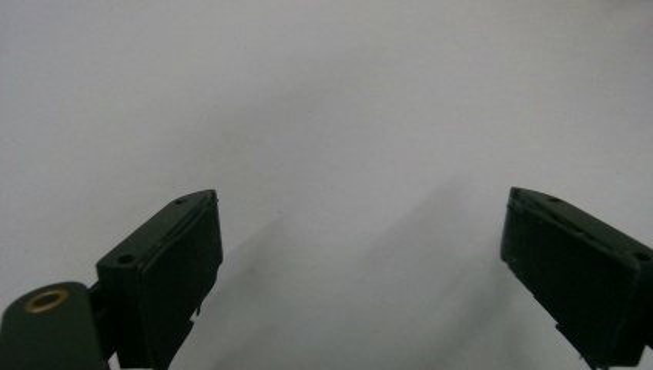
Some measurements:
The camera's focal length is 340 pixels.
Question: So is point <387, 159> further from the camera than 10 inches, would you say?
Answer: No.

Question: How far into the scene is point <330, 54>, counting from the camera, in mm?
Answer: 156

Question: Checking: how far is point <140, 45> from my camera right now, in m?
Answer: 0.16

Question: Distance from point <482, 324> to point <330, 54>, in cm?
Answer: 13

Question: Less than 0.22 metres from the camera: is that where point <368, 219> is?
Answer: Yes.

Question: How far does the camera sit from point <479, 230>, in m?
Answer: 0.12

